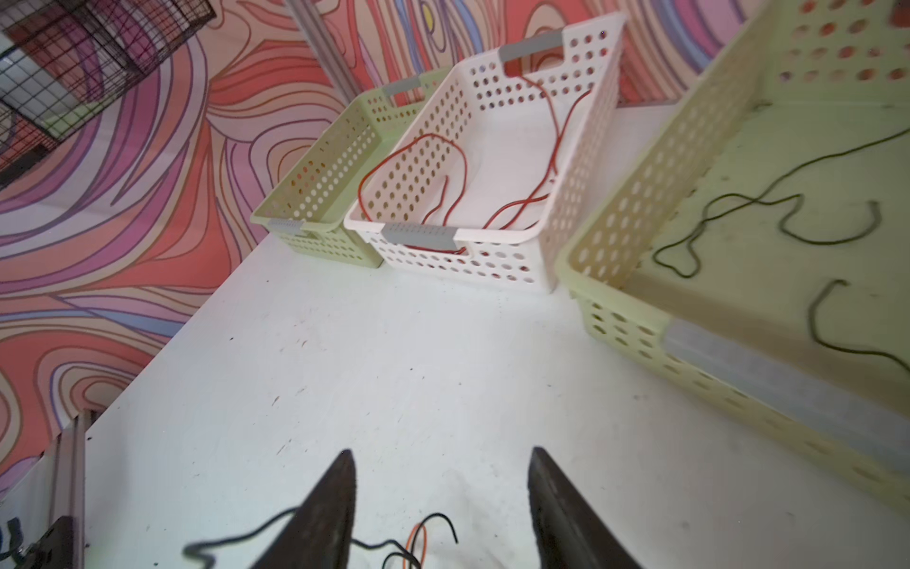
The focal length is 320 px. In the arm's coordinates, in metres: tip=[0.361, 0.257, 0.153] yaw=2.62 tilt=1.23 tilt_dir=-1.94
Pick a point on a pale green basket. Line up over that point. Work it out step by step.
Pale green basket: at (804, 91)
Where the gripper would land: (528, 526)
Offset right in the picture ~ 0.285 m
Offset up in the picture ~ 0.258 m
Picture right, in the arm's axes = (cos(yaw), sin(yaw)) = (cos(2.62), sin(2.62)) = (-0.867, 0.498)
Picture up, in the arm's axes = (-sin(yaw), cos(yaw)) = (-0.498, -0.867)
Move = offset right * picture right + offset up * picture up = 0.285 * (-0.867, 0.498) + 0.258 * (-0.498, -0.867) = (-0.376, -0.082) m
Goal = tip + move = (0.361, 0.257) + (-0.376, -0.082) = (-0.015, 0.175) m
Length of the move = sqrt((-0.376)**2 + (-0.082)**2) = 0.385 m
Lined up already (within 0.02 m)? 0.385 >= 0.02, so no
